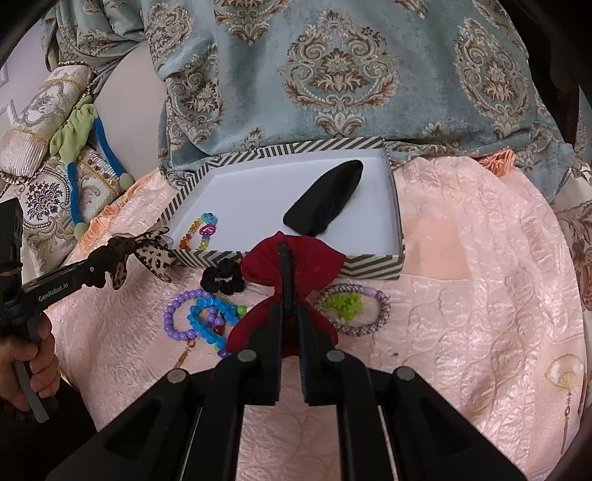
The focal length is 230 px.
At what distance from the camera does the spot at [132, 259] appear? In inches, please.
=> 12.5 inches
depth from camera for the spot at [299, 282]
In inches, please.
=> 5.9 inches
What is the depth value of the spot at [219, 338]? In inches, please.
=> 7.1 inches
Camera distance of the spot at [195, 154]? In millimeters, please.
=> 478 millimeters
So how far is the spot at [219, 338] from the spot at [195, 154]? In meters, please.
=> 0.459 meters
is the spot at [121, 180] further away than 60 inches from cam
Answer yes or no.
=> no
